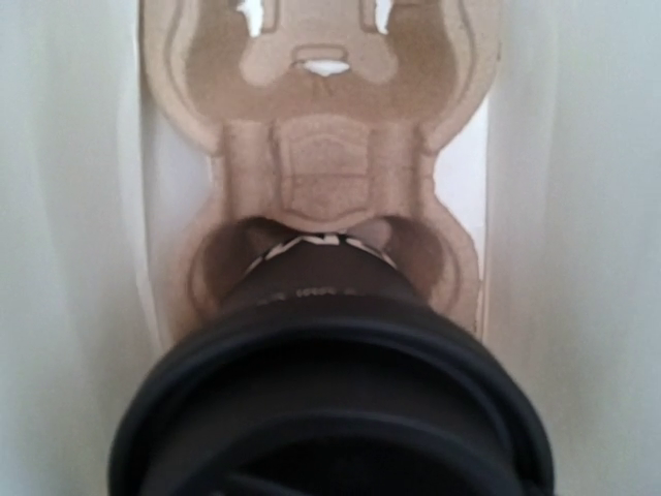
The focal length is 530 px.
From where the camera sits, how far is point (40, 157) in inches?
6.86

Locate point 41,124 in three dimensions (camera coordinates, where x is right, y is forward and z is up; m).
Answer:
(-0.101, 0.172, 0.044)

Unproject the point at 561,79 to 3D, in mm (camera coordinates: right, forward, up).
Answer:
(86, 177, 61)

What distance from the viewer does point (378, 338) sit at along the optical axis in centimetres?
8.9

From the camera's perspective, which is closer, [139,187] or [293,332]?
[293,332]

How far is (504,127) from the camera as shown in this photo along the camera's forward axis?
180 mm

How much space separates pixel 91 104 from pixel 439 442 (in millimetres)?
165

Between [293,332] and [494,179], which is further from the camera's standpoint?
[494,179]

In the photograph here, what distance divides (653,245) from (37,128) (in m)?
0.228

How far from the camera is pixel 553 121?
182mm

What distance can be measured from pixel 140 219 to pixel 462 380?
5.65 inches

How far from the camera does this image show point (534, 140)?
183 millimetres

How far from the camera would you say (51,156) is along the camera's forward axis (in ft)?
0.578

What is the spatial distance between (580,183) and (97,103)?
181 millimetres

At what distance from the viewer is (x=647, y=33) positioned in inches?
6.34

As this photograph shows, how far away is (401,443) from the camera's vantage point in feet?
0.250

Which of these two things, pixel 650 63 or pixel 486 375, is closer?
pixel 486 375
